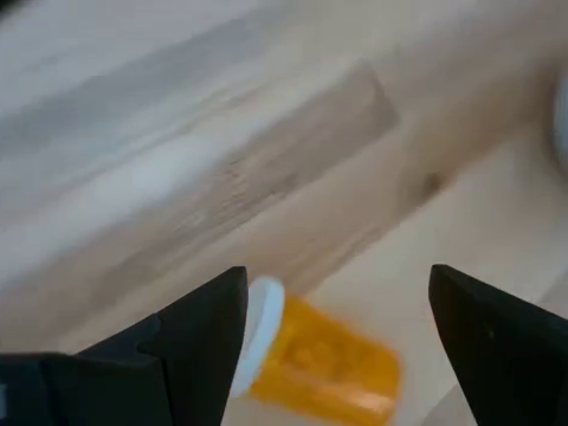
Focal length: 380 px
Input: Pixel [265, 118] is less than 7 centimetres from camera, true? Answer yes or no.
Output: No
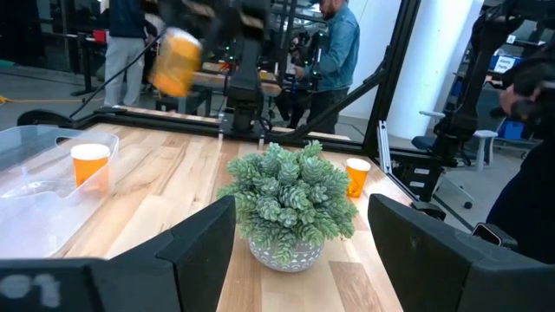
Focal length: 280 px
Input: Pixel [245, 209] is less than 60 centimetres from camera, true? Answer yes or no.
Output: Yes
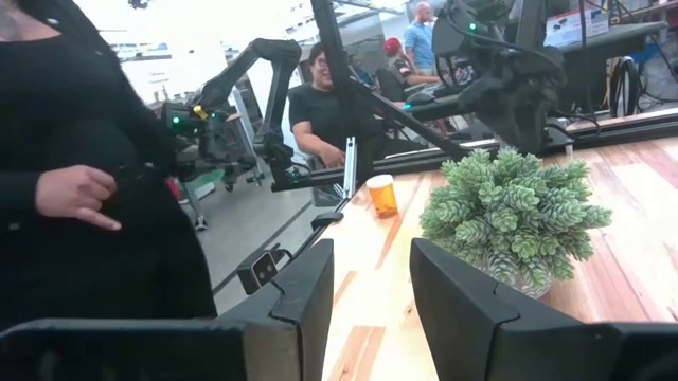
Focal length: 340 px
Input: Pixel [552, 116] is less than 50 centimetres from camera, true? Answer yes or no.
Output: No
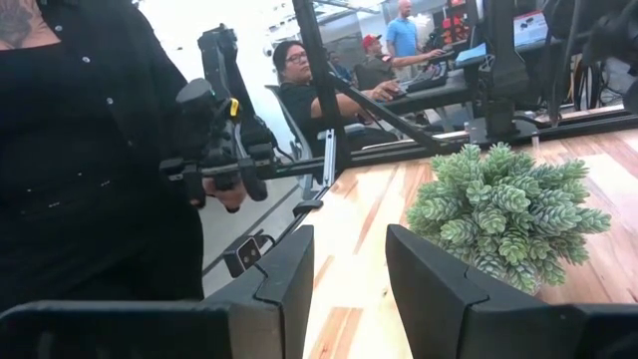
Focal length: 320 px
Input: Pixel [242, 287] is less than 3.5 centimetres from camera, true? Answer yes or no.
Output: No
